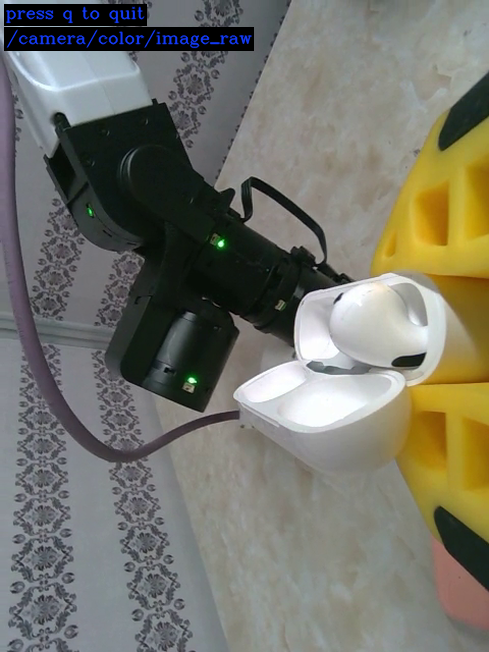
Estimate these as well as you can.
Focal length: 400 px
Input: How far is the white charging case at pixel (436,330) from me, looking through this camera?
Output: approximately 66 mm
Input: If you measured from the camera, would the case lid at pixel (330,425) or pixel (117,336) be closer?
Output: the case lid at pixel (330,425)
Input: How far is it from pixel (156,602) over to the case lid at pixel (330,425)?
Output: approximately 574 mm
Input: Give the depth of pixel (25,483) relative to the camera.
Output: approximately 570 mm
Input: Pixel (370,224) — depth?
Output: approximately 400 mm
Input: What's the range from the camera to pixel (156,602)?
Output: approximately 512 mm
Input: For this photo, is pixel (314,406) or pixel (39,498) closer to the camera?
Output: pixel (314,406)
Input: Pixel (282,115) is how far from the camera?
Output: approximately 561 mm
